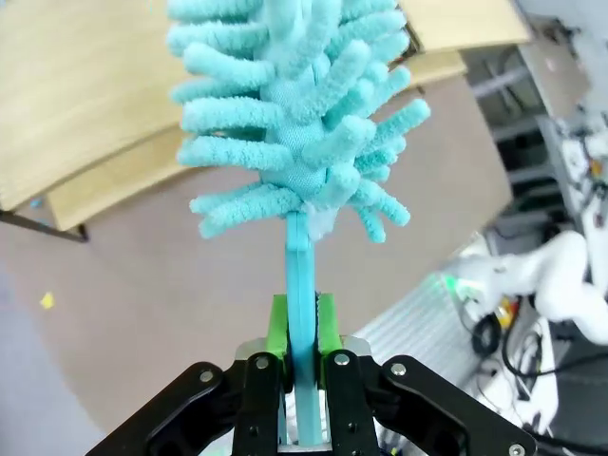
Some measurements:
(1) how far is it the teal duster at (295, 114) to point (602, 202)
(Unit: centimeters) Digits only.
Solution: 241
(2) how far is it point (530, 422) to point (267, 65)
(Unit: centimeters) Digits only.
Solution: 154
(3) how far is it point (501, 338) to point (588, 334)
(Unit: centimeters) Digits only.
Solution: 38
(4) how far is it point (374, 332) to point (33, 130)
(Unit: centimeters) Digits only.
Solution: 84
